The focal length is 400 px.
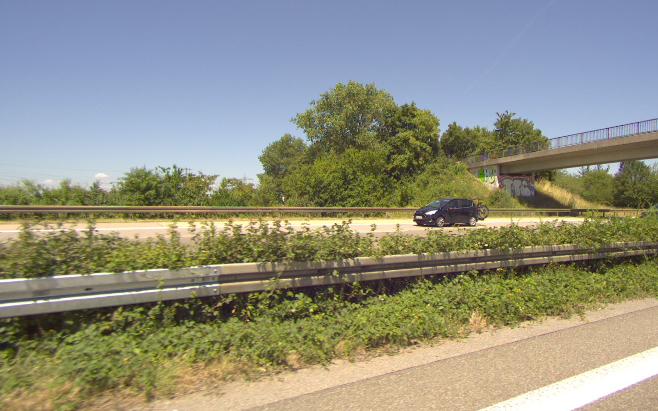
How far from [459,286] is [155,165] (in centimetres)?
2191

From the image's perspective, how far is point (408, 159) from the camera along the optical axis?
166 feet

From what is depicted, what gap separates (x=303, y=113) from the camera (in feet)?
171

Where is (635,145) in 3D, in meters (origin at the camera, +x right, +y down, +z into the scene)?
(25.83, -4.82, 32.71)

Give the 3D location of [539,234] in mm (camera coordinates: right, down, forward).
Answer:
(3826, 499, 7164)

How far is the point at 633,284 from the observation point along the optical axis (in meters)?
6.54

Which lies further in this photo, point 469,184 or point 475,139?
point 475,139

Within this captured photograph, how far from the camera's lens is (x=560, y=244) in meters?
6.95

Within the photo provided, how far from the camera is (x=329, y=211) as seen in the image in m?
29.5

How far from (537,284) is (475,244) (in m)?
0.97

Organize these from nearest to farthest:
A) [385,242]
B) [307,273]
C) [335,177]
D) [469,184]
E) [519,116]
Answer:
[307,273], [385,242], [335,177], [469,184], [519,116]

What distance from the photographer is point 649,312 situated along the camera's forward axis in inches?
201

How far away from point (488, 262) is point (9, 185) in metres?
22.6

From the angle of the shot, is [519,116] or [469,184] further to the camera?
[519,116]

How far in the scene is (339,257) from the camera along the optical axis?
4728 mm

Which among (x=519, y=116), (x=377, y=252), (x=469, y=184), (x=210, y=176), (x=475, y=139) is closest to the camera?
(x=377, y=252)

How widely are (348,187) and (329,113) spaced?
1151 inches

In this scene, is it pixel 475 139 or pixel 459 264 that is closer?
pixel 459 264

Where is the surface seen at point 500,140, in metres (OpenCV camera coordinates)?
(24.00, -8.70, 54.72)

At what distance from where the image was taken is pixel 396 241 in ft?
19.0

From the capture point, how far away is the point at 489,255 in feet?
20.6

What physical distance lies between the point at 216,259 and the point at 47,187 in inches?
856

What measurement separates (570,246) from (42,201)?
23.3 meters
